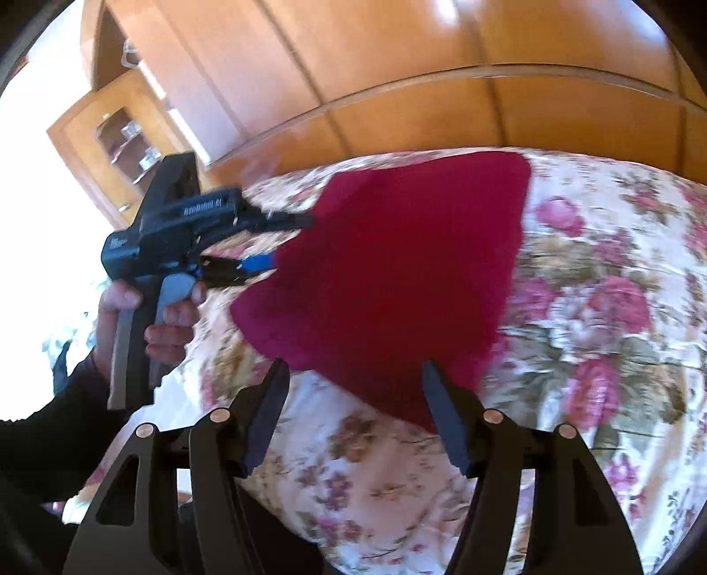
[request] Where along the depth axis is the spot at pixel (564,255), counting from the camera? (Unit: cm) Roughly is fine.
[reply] 19
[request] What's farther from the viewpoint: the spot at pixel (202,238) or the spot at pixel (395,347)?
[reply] spot at pixel (395,347)
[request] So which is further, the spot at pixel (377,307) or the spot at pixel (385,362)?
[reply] spot at pixel (377,307)
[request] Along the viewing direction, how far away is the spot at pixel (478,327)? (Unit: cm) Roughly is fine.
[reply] 19
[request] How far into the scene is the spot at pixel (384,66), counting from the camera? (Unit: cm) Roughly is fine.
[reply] 39
